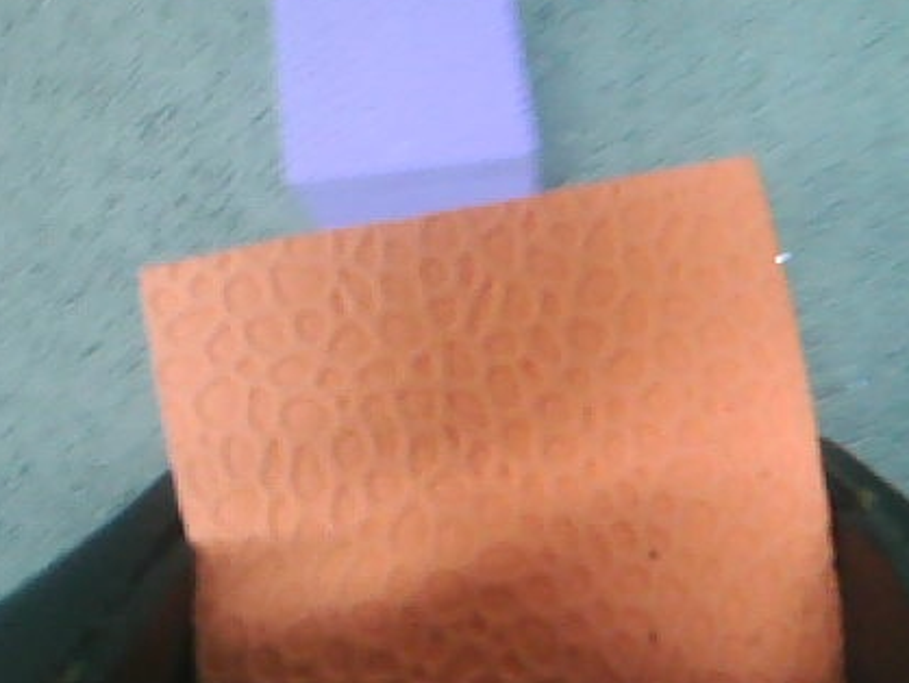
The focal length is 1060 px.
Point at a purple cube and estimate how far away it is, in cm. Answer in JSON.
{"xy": [405, 98], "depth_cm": 26.6}
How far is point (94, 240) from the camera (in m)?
0.321
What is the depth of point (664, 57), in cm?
33.5
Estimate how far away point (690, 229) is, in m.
0.100
